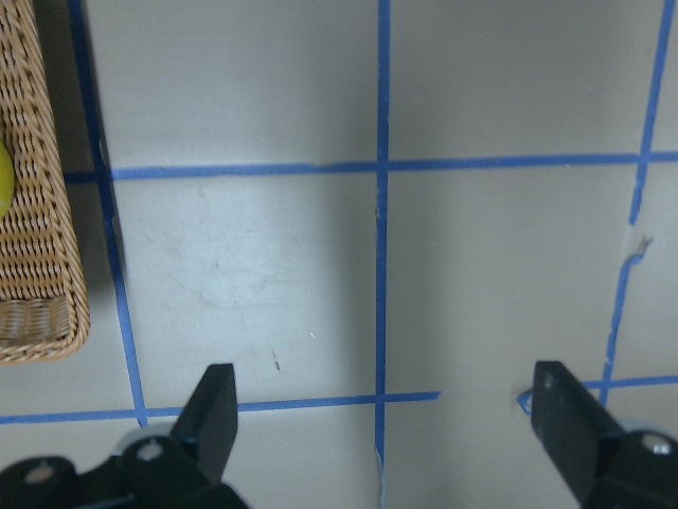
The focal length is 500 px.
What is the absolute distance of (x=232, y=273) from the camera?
0.452m

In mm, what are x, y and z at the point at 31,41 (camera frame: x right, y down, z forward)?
(-222, -148, 346)

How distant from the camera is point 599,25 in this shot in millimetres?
413

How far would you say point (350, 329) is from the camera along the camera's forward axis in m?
0.478

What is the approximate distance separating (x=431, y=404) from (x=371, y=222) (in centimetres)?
20.5

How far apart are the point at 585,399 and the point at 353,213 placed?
1.104ft

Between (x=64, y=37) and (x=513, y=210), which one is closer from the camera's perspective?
(x=64, y=37)

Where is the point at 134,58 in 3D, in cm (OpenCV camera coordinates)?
(-17.0, -15.4, 39.3)

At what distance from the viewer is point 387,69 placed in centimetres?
41.0

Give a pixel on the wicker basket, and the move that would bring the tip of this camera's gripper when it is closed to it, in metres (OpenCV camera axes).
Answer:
(41,212), offset (-0.257, -0.071, 0.237)

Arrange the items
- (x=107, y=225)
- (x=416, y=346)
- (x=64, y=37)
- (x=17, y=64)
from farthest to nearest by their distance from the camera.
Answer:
(x=416, y=346)
(x=107, y=225)
(x=64, y=37)
(x=17, y=64)

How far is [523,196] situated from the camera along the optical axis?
45.2 cm

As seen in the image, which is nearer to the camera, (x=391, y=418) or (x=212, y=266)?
(x=212, y=266)

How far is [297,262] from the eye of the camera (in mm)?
454

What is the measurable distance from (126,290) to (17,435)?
19.5 centimetres

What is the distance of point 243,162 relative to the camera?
42.3 centimetres

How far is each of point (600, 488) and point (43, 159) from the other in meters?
0.393

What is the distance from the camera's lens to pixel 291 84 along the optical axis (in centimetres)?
40.8
